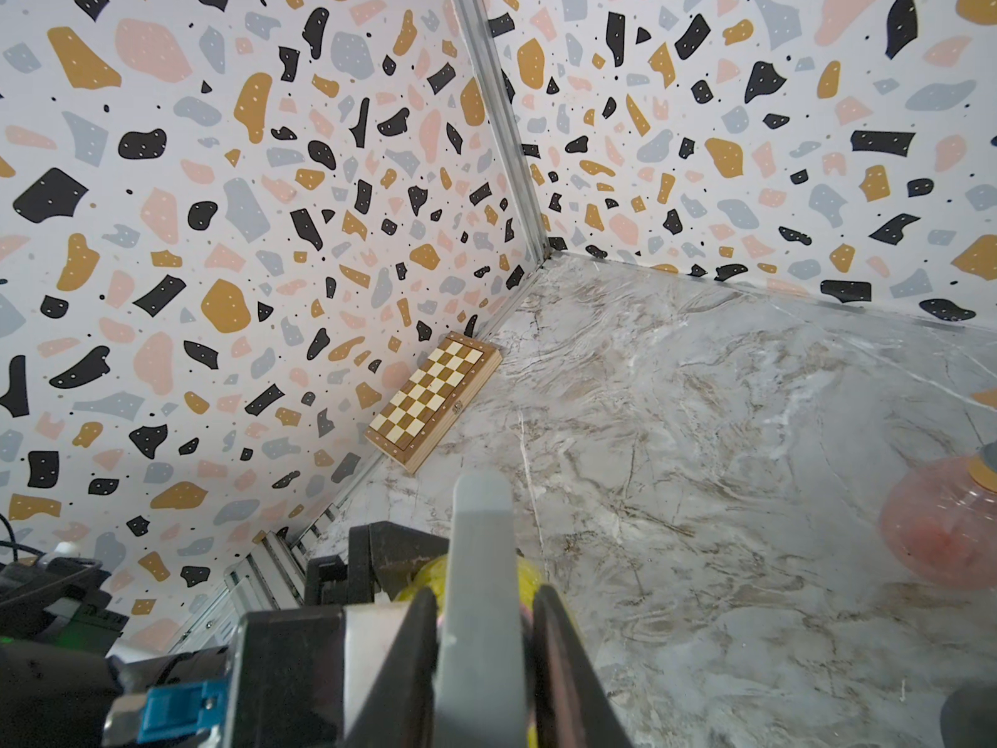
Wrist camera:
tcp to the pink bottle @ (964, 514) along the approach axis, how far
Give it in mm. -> 183 mm
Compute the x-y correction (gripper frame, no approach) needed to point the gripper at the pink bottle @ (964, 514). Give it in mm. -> 365 mm right / 149 mm down
